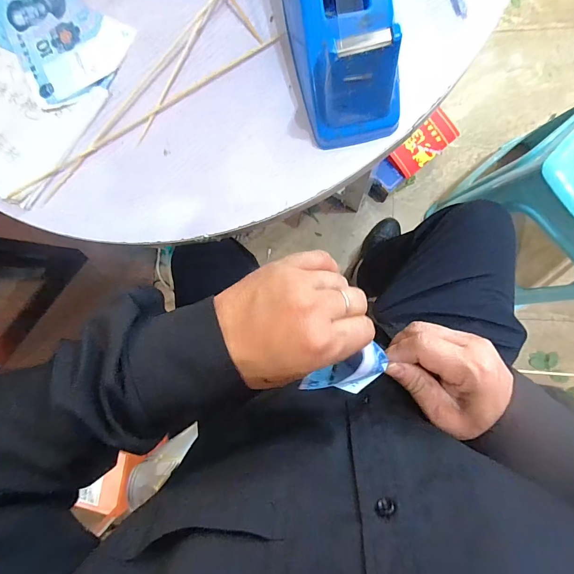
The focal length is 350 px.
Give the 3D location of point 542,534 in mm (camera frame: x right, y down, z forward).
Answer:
(140, 136, 199)

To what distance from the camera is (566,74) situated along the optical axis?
2.993 ft

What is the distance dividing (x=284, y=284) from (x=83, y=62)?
0.976 ft

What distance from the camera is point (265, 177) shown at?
30.2 centimetres

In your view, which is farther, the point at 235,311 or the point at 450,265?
the point at 450,265

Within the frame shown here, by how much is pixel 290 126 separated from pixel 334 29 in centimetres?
7.9

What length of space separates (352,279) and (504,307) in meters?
0.45

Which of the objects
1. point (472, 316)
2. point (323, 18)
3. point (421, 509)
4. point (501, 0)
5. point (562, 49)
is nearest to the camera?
point (421, 509)

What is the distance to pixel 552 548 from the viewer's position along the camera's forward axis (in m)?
0.19

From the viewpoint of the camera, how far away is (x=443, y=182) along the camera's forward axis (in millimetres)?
961

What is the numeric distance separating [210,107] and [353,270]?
667mm

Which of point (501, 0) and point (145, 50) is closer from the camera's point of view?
point (501, 0)

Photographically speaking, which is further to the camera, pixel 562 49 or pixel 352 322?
pixel 562 49

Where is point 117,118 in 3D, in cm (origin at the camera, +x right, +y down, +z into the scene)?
(-15.9, -15.8, 32.2)

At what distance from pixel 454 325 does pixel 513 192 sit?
0.29 metres

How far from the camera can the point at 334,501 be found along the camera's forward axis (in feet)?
0.71

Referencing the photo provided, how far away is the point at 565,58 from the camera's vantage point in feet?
3.01

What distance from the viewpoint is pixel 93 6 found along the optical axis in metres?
0.32

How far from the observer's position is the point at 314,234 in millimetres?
1002

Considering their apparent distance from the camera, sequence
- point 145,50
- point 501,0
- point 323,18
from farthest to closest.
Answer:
point 145,50 → point 501,0 → point 323,18

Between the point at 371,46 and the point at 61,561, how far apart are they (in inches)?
13.92

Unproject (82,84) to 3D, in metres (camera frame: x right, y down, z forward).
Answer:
(-0.192, -0.190, 0.321)

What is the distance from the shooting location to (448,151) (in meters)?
0.96
